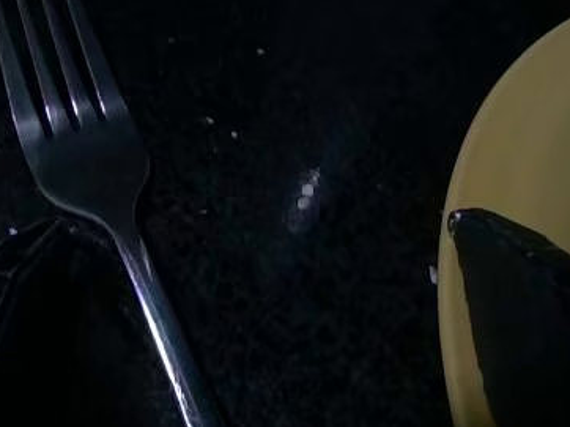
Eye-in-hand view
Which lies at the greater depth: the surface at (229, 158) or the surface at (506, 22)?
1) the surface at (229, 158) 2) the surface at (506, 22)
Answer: 2)
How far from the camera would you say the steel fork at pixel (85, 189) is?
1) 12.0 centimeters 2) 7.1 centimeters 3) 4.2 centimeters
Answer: 1)
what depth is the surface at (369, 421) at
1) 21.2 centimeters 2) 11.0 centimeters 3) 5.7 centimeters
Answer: 2)
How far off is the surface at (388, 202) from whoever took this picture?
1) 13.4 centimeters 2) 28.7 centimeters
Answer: 1)
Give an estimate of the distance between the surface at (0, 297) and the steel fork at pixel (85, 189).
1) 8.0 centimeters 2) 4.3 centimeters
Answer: 2)
